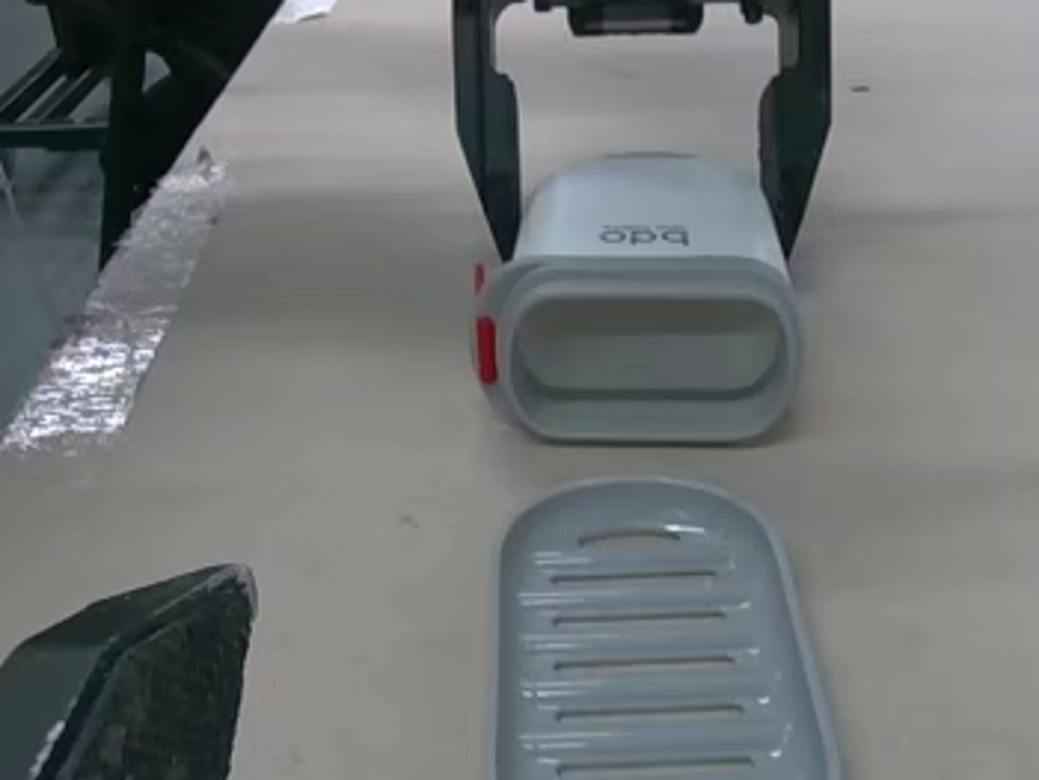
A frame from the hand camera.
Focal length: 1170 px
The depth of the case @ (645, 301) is 244 millimetres.
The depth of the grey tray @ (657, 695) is 197 millimetres.
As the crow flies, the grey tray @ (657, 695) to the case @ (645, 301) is 87 millimetres.
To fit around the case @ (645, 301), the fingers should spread 66 millimetres.
